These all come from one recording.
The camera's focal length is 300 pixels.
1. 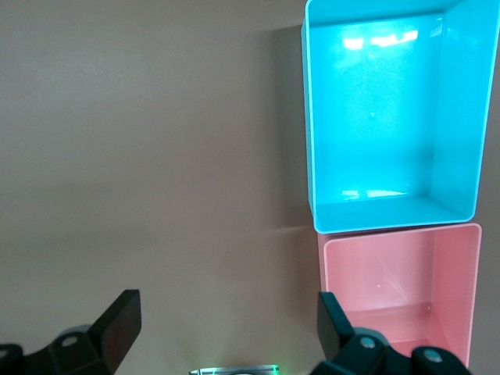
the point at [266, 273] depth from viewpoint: 57.7 centimeters
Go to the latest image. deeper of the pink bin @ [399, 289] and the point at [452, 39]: the pink bin @ [399, 289]
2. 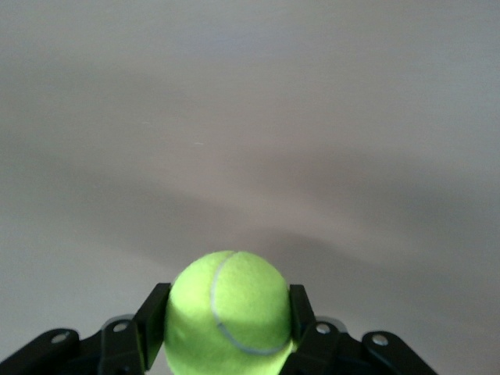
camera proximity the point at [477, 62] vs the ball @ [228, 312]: the ball @ [228, 312]
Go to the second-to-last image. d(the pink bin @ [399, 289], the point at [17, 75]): 77.3 centimeters
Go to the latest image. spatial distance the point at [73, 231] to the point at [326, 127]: 20.7 centimeters
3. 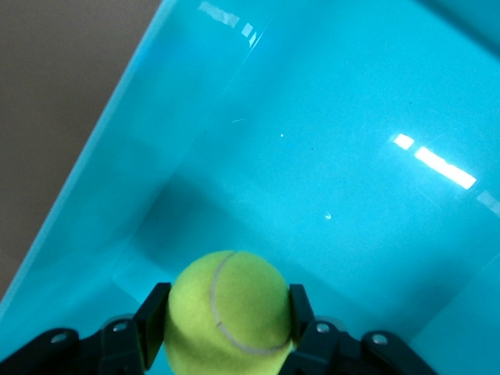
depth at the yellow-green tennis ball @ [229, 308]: 12.2 centimeters
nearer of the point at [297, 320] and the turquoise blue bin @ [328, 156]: the point at [297, 320]
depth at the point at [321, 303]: 22.9 centimeters
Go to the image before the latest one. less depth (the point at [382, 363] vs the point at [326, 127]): the point at [382, 363]
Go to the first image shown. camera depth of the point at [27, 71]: 47.8 centimeters
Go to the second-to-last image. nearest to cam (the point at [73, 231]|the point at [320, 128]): the point at [320, 128]
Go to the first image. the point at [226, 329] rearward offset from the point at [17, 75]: 13.3 centimeters
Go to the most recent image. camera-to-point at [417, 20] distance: 18.6 centimeters
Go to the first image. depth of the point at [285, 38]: 46.5 centimeters
